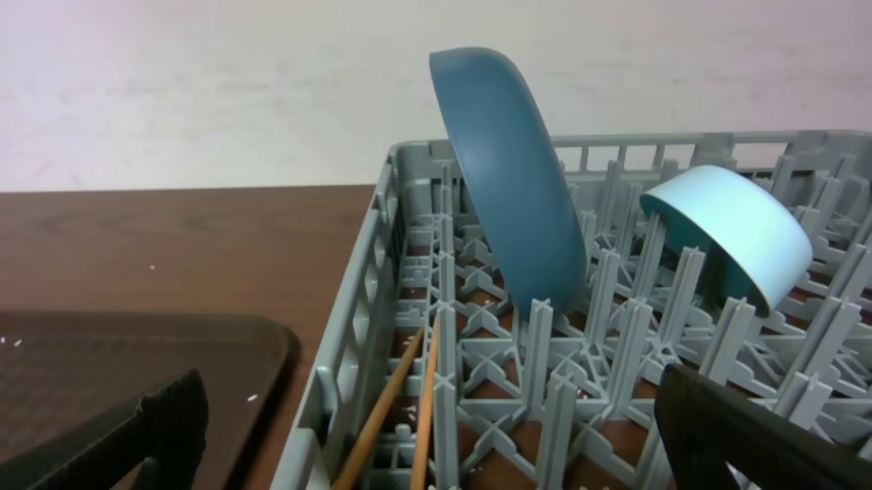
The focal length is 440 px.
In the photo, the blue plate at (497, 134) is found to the right of the gripper.
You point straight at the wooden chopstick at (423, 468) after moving one centimetre left and fourteen centimetres down.
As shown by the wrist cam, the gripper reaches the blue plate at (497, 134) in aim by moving up.
